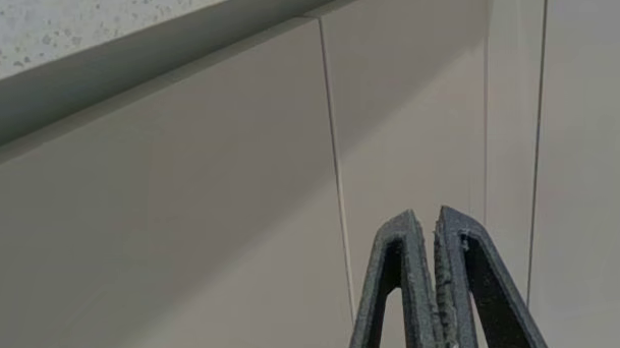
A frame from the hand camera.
From where this photo was taken, how far away is the point at (352, 284) in cm?
approx. 56.3 centimeters

Is the separation between the point at (438, 92) and the camera under 200 centimeters? True or false?
true

What's the z-distance of the point at (99, 8) from the camera in cm?
approx. 30.6 centimeters

Distance from camera: which is greater, the point at (311, 324) or the point at (216, 323)?
the point at (311, 324)

More than 70 centimeters between the camera and the point at (616, 335)? True or false?
true

